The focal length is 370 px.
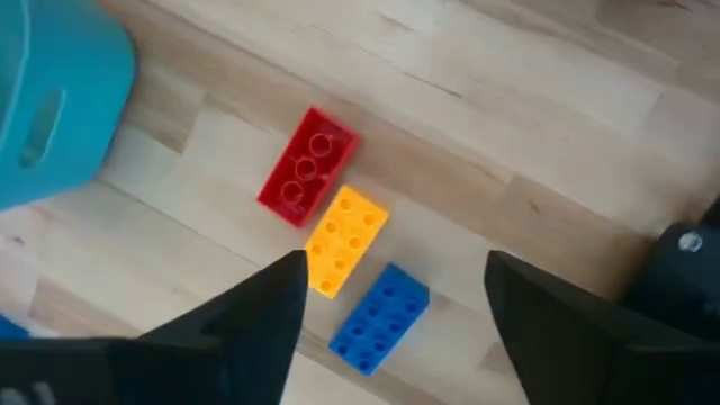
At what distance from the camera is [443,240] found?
227mm

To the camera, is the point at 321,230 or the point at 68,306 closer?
the point at 321,230

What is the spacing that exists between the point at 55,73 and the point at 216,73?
81 millimetres

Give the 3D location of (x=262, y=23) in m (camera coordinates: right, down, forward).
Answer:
(-0.062, -0.110, 0.221)

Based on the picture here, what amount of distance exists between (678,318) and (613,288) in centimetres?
3.1

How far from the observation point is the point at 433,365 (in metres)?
0.242

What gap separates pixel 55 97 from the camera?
195 mm

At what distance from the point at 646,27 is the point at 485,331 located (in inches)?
7.59

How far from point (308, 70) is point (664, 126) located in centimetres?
20.2

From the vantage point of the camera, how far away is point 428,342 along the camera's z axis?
9.45 inches

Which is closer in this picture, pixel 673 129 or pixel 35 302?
pixel 673 129

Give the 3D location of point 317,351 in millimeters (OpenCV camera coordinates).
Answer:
(-33, 105, 255)

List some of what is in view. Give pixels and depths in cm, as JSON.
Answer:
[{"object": "red brick", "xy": [306, 168], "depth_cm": 22.1}]

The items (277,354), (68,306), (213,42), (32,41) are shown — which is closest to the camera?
(277,354)

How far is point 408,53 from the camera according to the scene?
0.211m

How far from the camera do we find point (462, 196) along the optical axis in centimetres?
22.0

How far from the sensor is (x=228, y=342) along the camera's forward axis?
0.058 meters

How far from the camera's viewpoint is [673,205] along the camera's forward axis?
0.657 ft
